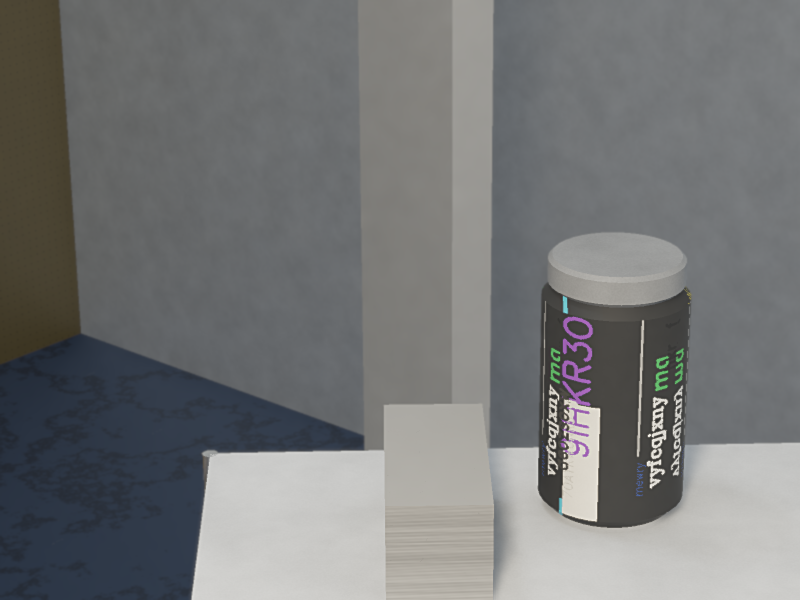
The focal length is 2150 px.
### What's the as-the-crow-flies distance from the spot at pixel (12,510) to the block at (437,503) (feet)? No need to be exact.
approx. 11 feet

### How far off is the spot at pixel (3,508) from whoever took this picture (feet)? No need to be exact.
approx. 14 feet

### How far is the jar at (613,379) from where the picture was taken (feet)? No need to be exact.
approx. 3 feet

### How far is the block at (437,503) from me, looking through this camera (feet)? No need to be exact.
approx. 3 feet

